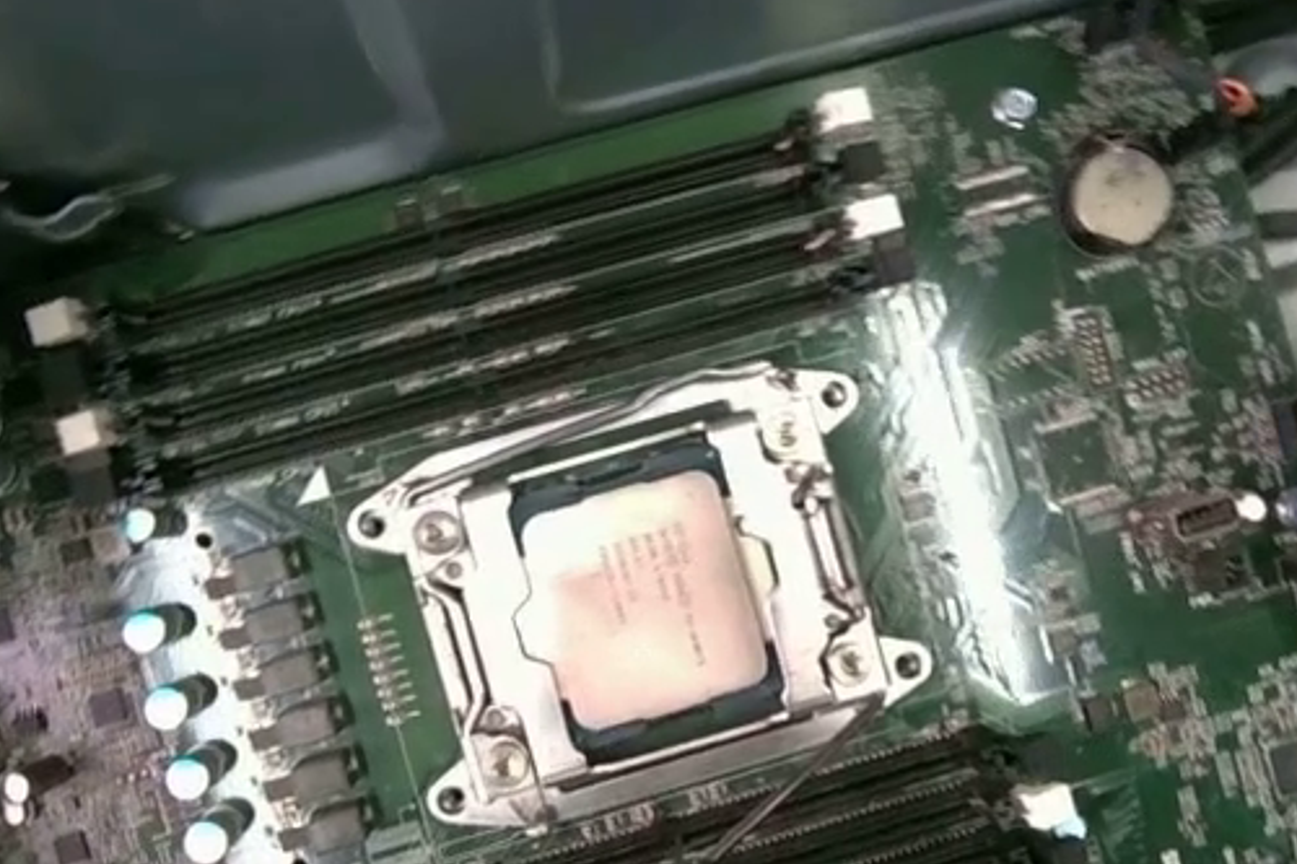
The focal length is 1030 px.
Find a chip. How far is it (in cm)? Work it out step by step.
Pixel: (644, 618)
Edges: (521, 635), (746, 573)
Span in the image = sqrt((746 - 521)^2 + (635 - 573)^2) = 233 px
Actual span: about 4.4 cm
Distance = focal length * actual span / span in the image = 1030 * 4.4 / 233 = 19.5 cm
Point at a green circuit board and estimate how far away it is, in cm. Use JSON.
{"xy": [1064, 398], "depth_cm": 20.8}
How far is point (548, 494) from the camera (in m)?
0.196
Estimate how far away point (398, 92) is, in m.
0.170
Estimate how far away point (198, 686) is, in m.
0.196
